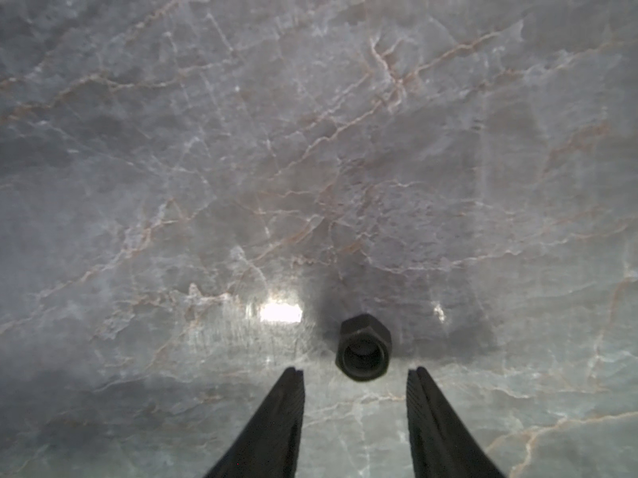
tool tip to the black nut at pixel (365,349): 1.4 cm.
